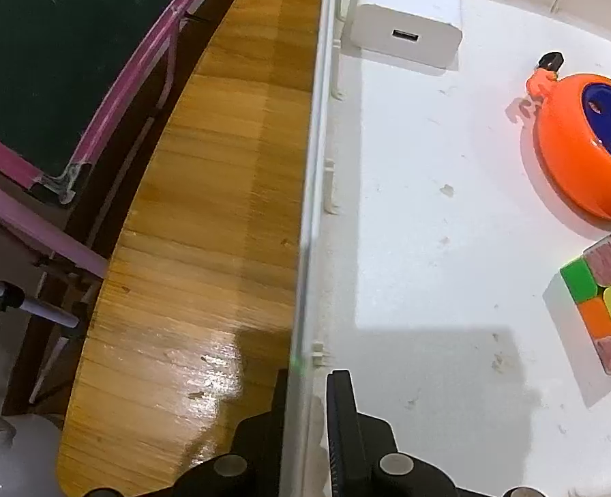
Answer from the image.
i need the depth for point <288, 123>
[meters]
around 0.186 meters

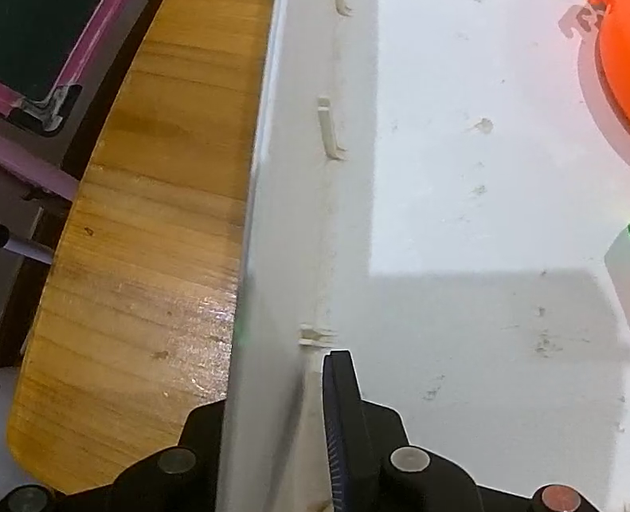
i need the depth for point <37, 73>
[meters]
around 0.306 meters

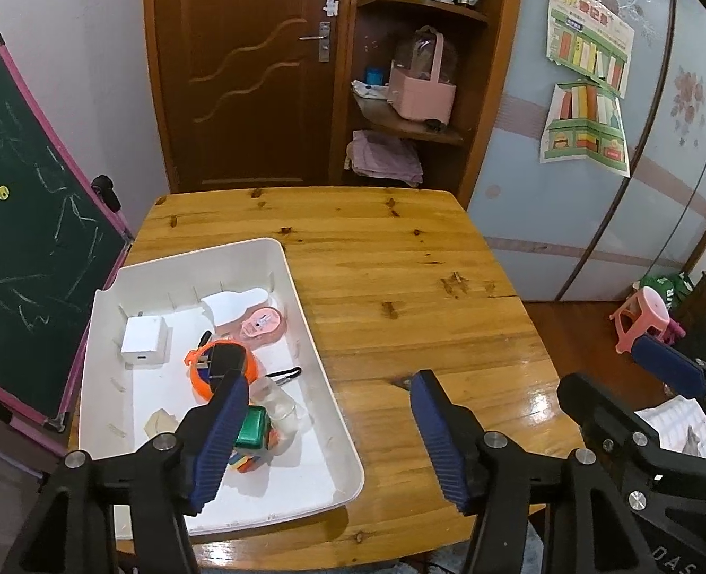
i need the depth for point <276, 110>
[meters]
around 1.298 meters

